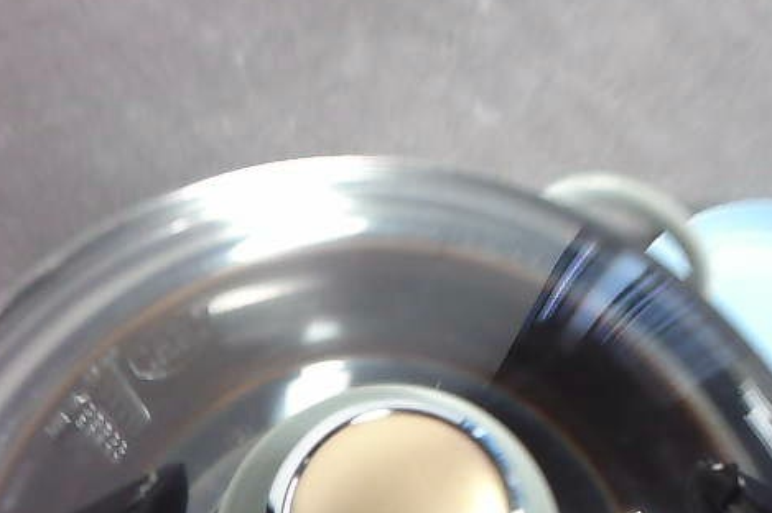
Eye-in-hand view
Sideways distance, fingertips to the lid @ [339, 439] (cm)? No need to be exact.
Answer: Left by 2 cm.
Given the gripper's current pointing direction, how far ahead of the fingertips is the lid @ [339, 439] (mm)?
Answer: 6 mm.
